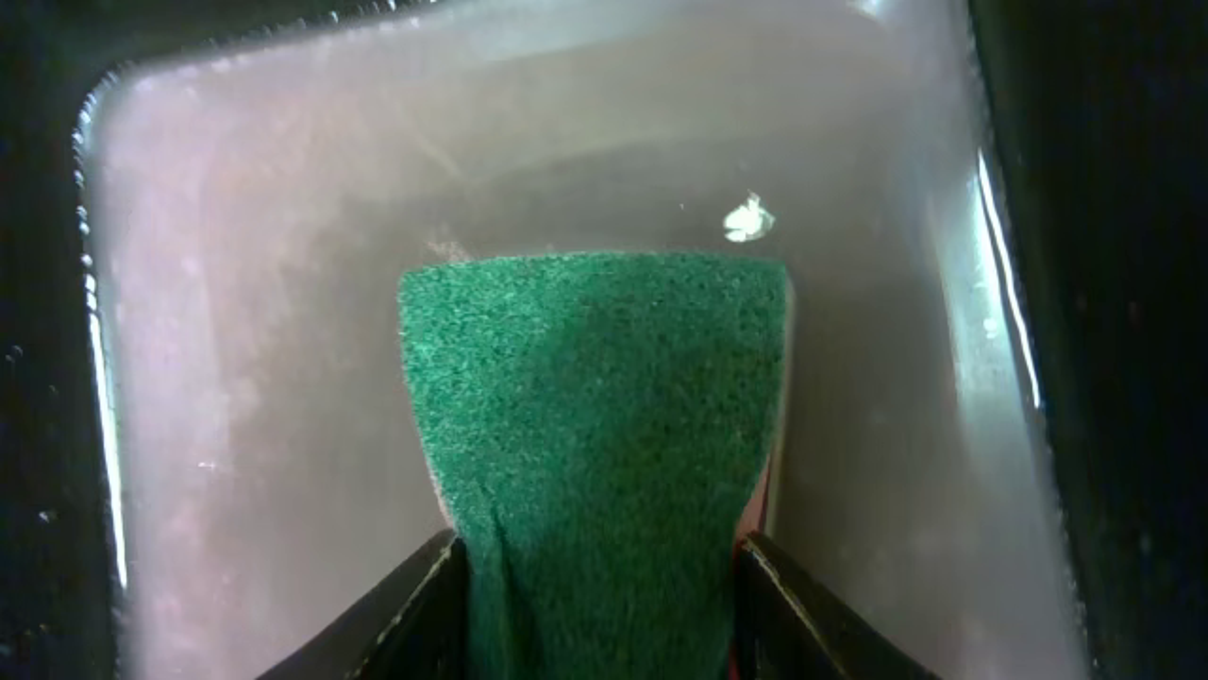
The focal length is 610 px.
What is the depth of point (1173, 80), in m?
0.074
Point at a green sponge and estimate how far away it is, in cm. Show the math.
Location: (593, 361)
Opposite edges: (429, 465), (763, 465)
Apparent size = 763 - 429 = 334 px
Real size ≈ 4.7 cm
Distance = focal length * real size / apparent size = 610 * 4.7 / 334 = 8.6 cm
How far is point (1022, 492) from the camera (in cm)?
10.1
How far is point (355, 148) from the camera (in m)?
0.118
